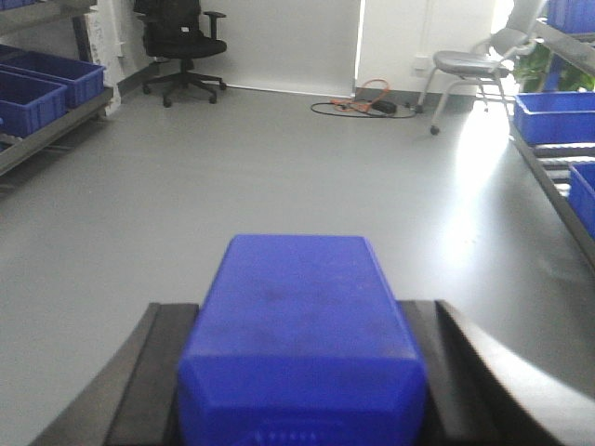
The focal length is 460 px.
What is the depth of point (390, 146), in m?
2.74
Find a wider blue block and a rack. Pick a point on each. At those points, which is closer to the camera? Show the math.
Wider blue block: pixel (300, 357), depth ~ 7.7 cm
Rack: pixel (35, 14), depth ~ 218.5 cm
Compare the depths: 7.7 < 218.5
Answer: wider blue block
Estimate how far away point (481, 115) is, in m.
3.22
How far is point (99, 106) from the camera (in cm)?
270.5
